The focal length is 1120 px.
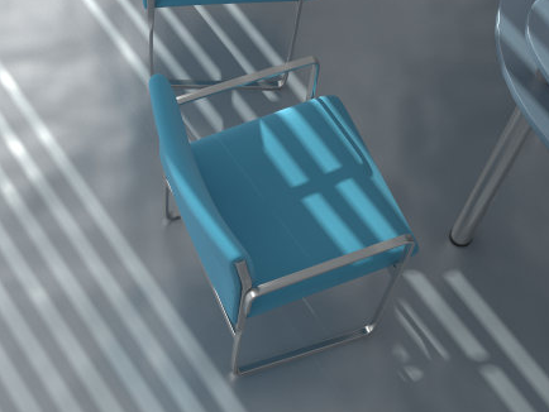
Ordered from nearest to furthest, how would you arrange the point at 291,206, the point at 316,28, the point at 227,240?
the point at 227,240, the point at 291,206, the point at 316,28

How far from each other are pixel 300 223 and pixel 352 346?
46 cm

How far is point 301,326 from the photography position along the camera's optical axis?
3.00 m

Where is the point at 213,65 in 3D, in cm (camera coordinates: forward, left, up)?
(338, 18, 42)

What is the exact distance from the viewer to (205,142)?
110 inches

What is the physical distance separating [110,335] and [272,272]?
0.56 m

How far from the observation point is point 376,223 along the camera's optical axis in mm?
2702

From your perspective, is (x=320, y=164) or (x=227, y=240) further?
(x=320, y=164)

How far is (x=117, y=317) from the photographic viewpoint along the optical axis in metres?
2.95

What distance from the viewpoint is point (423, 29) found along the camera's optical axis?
3.51m

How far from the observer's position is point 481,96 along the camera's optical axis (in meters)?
3.41

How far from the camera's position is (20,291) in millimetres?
2963

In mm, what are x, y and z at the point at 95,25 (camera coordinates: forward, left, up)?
(3410, 544, 548)

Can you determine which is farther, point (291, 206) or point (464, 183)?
point (464, 183)

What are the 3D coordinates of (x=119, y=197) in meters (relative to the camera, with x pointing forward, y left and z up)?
(3.13, 0.43, 0.02)

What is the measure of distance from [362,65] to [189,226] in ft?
3.30

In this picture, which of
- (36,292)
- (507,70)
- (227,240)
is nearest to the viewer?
(227,240)

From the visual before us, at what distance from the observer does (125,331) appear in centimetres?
294

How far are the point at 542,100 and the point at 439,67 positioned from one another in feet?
3.24

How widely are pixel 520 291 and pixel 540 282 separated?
2.5 inches

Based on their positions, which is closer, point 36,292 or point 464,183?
point 36,292

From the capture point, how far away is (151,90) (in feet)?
8.14

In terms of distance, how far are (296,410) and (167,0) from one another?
1131mm
